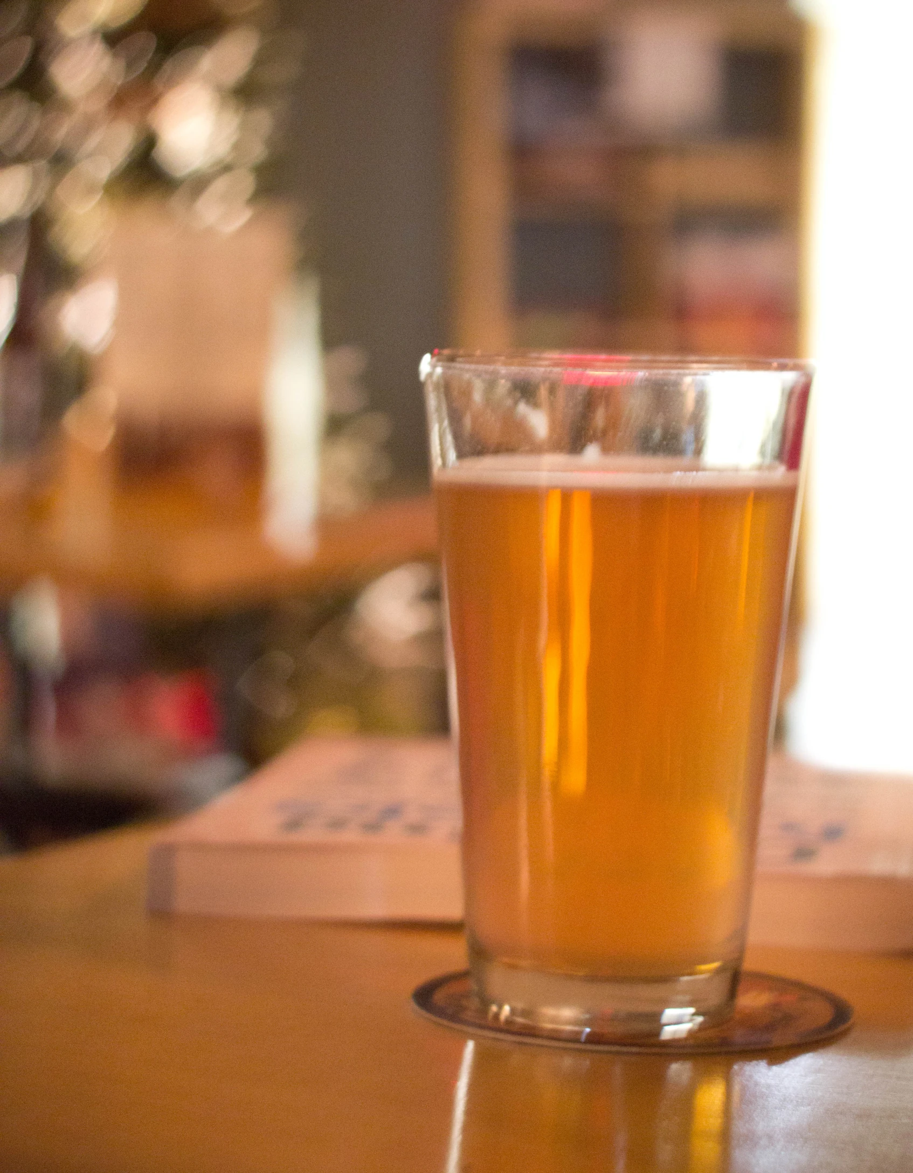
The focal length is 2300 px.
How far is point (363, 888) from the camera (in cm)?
61.4
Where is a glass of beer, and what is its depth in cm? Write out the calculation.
Pixel: (613, 670)
Opposite edges: (603, 1036), (618, 360)
Apparent size = √((618 − 603)² + (1036 − 360)²) = 676 px
Physical size ≈ 15.1 cm
Distance = focal length × physical size / apparent size = 2300 × 15.1 / 676 = 51.4 cm
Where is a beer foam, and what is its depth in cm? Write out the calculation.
Pixel: (609, 474)
Opposite edges: (437, 471), (796, 478)
Apparent size = √((796 − 437)² + (478 − 471)²) = 359 px
Physical size ≈ 8.0 cm
Distance = focal length × physical size / apparent size = 2300 × 8.0 / 359 = 51.3 cm
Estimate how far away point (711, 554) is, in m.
0.515
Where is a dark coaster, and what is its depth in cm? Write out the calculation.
Pixel: (743, 1030)
Opposite edges: (416, 1009), (852, 1020)
Apparent size = √((852 − 416)² + (1020 − 1009)²) = 436 px
Physical size ≈ 9.9 cm
Distance = focal length × physical size / apparent size = 2300 × 9.9 / 436 = 52.2 cm
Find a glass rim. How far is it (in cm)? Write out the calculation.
Pixel: (601, 364)
Opposite edges: (422, 360), (813, 367)
Apparent size = √((813 − 422)² + (367 − 360)²) = 391 px
Physical size ≈ 8.7 cm
Distance = focal length × physical size / apparent size = 2300 × 8.7 / 391 = 51.2 cm
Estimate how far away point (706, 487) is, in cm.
51.3
